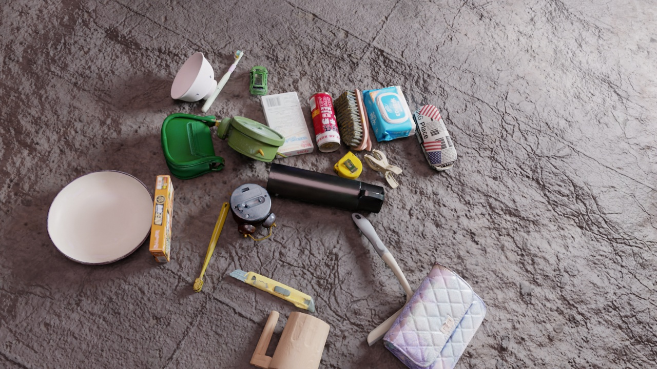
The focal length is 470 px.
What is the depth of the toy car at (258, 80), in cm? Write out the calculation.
Opposite edges: (258, 65), (258, 95)
Physical size ≈ 7.0 cm
Size in pixels = 95 − 65 = 30 px
Depth = focal length × physical size / size in pixels = 470 × 7.0 / 30 = 109.7 cm
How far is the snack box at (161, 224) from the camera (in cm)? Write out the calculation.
Opposite edges: (164, 175), (158, 262)
Physical size ≈ 16.8 cm
Size in pixels = √((164 − 158)² + (262 − 175)²) = 87 px
Depth = focal length × physical size / size in pixels = 470 × 16.8 / 87 = 90.8 cm
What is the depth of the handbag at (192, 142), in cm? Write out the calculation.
Opposite edges: (186, 113), (186, 179)
Physical size ≈ 13.9 cm
Size in pixels = 179 − 113 = 66 px
Depth = focal length × physical size / size in pixels = 470 × 13.9 / 66 = 99.0 cm
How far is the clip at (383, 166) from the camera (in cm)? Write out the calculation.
Opposite edges: (365, 154), (398, 185)
Physical size ≈ 10.2 cm
Size in pixels = √((398 − 365)² + (185 − 154)²) = 45 px
Depth = focal length × physical size / size in pixels = 470 × 10.2 / 45 = 106.5 cm
